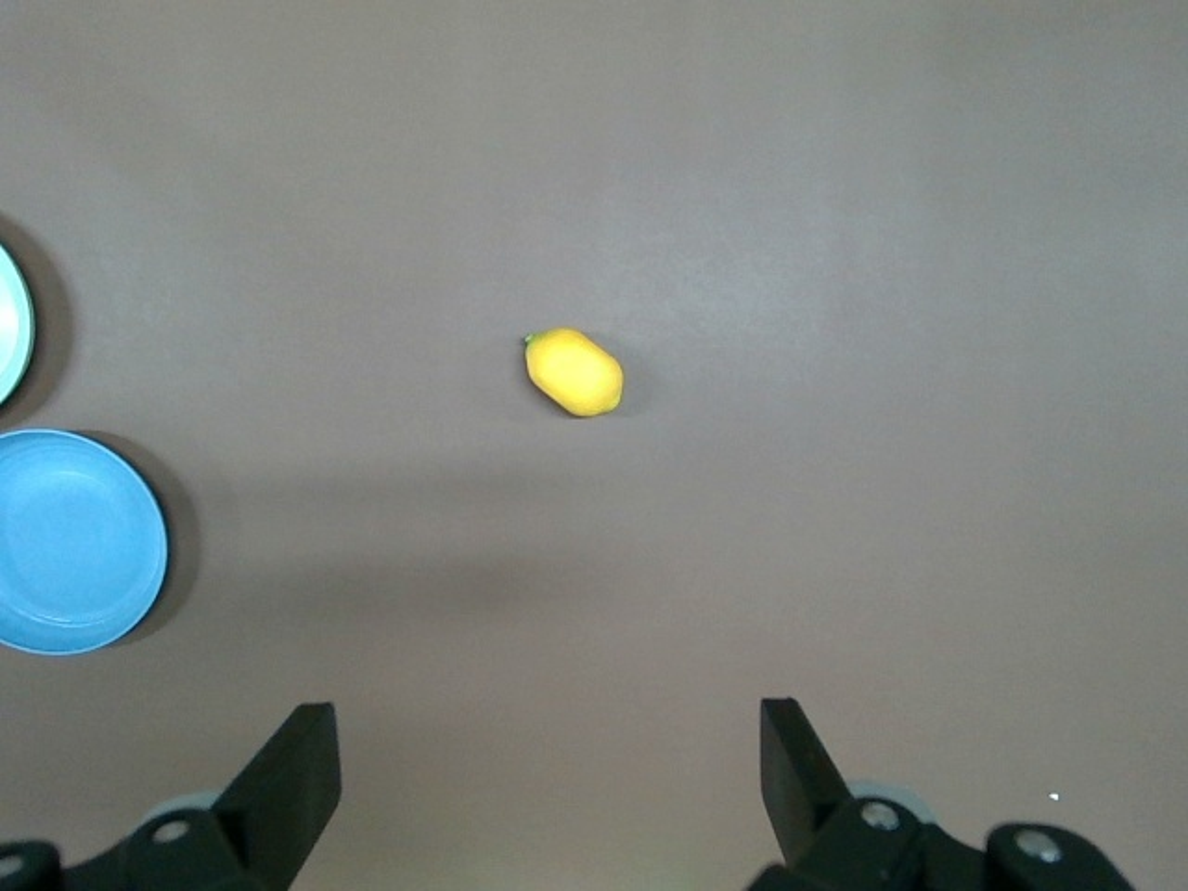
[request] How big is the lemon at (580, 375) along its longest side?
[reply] Roughly 9 cm.
